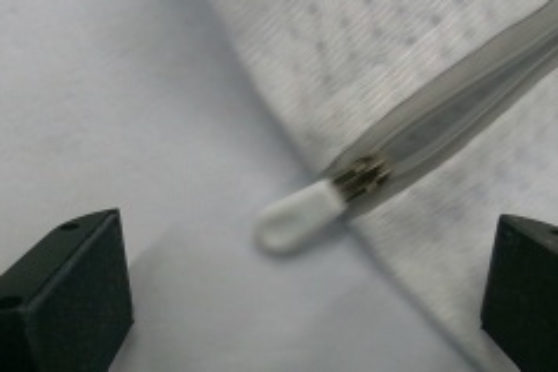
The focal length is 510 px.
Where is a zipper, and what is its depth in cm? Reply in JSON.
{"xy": [450, 109], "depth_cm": 12.1}
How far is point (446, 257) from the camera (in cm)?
11.4
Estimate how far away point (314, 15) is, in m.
0.123
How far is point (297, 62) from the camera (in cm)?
12.1
